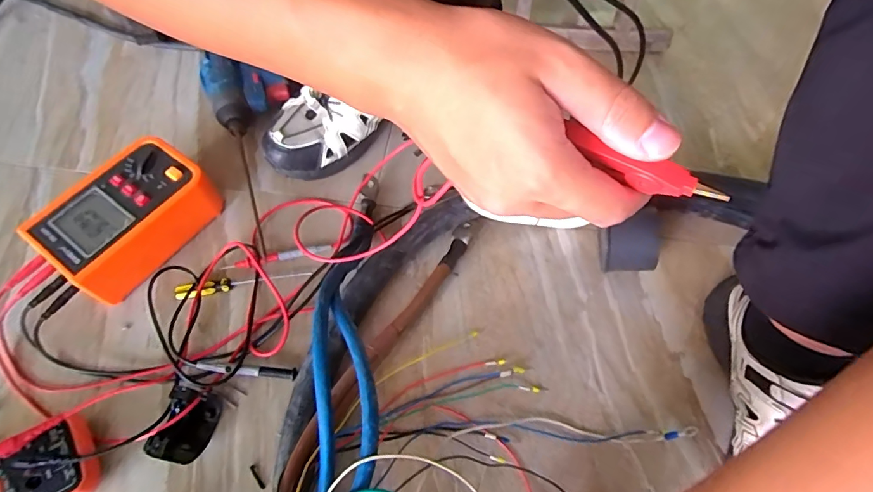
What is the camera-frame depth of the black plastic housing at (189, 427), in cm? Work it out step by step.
Edge pixels: (209, 392), (174, 463)
Actual size parallel to the image plane ≈ 6.9 cm
Size in pixels = √((209 − 174)² + (463 − 392)²) = 79 px
Focal length ≈ 460 px
Depth = focal length × actual size ÷ size in pixels = 460 × 6.9 ÷ 79 = 40.2 cm
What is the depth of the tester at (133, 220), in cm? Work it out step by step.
Edge pixels: (58, 272), (187, 157)
Actual size parallel to the image plane ≈ 18.2 cm
Size in pixels = √((187 − 58)² + (272 − 157)²) = 173 px
Depth = focal length × actual size ÷ size in pixels = 460 × 18.2 ÷ 173 = 48.4 cm
